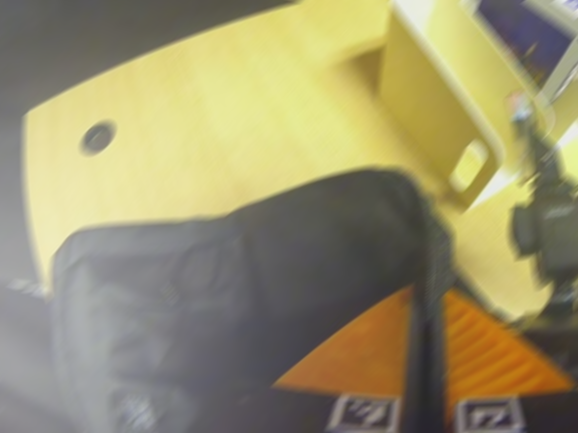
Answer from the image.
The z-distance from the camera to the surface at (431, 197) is 43.3 cm.
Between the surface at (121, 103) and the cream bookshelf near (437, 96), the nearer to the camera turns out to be the cream bookshelf near (437, 96).
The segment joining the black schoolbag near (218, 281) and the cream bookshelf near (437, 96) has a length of 30.7 cm.
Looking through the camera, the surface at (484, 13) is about 33.3 cm away.
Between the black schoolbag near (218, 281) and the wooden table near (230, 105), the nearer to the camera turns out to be the black schoolbag.
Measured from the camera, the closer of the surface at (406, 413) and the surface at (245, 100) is the surface at (406, 413).
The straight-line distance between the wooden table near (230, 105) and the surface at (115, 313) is 34.0 cm.
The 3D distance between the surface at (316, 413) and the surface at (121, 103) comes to 57.0 cm.
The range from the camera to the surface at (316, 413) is 7.5 cm.
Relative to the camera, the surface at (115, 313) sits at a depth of 33.6 cm.
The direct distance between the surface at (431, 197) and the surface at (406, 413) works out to 39.7 cm.
